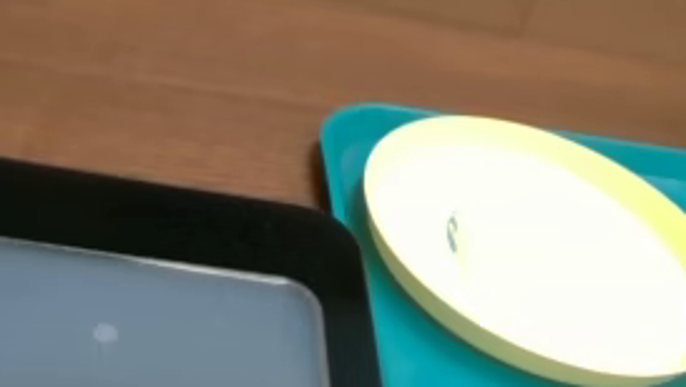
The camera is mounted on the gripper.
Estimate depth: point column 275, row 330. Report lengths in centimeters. 32.6 centimeters
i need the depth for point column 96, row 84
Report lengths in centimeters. 44.2 centimeters
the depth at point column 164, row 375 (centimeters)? 29.6 centimeters
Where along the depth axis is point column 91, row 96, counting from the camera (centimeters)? 43.0 centimeters
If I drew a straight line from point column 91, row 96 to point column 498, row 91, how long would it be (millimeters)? 277 millimeters
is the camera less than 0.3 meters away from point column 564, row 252 no
